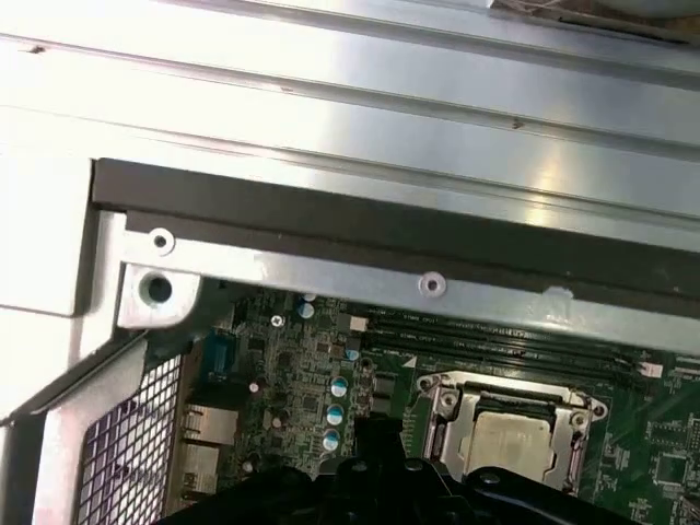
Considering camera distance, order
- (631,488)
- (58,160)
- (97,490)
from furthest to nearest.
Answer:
1. (631,488)
2. (97,490)
3. (58,160)

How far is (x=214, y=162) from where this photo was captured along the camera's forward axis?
25.1 centimetres

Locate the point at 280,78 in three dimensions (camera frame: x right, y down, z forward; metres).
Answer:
(-0.038, -0.108, 0.247)

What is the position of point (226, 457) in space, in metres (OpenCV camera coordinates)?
(-0.063, 0.100, 0.227)

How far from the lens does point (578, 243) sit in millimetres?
76

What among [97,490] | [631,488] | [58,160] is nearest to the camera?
[58,160]

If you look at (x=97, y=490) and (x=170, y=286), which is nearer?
(x=170, y=286)

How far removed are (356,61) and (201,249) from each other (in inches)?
8.06

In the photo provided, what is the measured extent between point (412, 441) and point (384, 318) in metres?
0.068

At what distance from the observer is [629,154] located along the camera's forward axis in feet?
0.819

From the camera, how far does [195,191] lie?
0.253 feet

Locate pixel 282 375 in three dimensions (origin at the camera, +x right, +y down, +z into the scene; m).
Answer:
(-0.034, 0.057, 0.230)

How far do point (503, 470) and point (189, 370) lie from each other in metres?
0.147

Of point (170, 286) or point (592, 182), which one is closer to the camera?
point (170, 286)

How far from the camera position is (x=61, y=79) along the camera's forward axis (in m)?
0.246

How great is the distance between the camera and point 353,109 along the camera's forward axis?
0.817 ft

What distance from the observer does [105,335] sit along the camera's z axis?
0.082 meters

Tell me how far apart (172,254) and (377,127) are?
0.194 m

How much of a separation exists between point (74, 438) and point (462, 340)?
17.8cm

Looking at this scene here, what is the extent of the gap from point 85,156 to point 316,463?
0.201m

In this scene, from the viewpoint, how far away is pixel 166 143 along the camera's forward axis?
249 millimetres

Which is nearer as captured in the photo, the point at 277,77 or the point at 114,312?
the point at 114,312

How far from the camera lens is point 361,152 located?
251 mm
